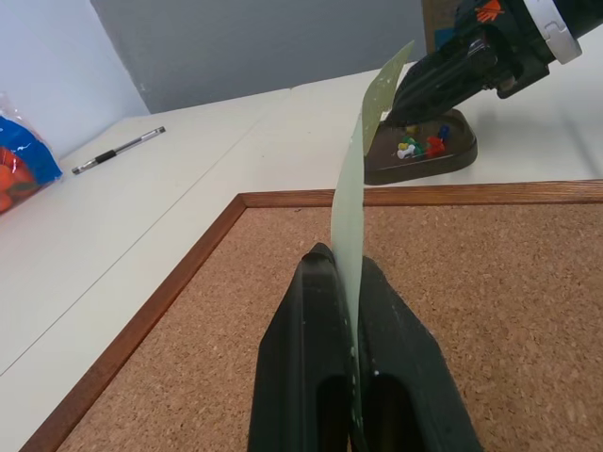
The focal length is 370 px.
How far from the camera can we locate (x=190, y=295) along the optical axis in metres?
0.22

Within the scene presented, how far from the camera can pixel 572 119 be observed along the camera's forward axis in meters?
0.27

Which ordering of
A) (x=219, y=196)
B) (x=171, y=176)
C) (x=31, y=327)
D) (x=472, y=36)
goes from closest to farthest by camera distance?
(x=472, y=36) < (x=31, y=327) < (x=219, y=196) < (x=171, y=176)

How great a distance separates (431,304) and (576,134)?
0.603 feet

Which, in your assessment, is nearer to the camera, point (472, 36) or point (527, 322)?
point (527, 322)

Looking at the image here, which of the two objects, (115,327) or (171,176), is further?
(171,176)

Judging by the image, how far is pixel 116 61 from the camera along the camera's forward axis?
0.77 metres

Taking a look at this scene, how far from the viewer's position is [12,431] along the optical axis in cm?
19.4

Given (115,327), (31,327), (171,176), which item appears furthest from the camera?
(171,176)

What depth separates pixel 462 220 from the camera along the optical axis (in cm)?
20.3

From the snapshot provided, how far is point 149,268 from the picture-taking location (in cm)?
28.3

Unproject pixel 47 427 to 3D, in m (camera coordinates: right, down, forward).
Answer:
(-0.121, 0.095, 0.172)

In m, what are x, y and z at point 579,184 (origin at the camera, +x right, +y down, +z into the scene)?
(0.146, -0.022, 0.195)

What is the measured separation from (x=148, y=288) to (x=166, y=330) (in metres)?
0.07

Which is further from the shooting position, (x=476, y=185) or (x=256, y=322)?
(x=476, y=185)

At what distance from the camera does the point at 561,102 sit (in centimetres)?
29.3

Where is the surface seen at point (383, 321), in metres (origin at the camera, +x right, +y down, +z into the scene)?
(0.015, 0.017, 0.067)

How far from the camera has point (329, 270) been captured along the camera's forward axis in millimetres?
79

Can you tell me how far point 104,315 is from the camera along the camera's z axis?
252 mm

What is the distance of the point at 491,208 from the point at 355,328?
6.64 inches

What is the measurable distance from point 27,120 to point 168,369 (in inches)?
25.30

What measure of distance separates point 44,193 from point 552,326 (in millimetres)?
612

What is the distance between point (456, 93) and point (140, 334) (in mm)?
241
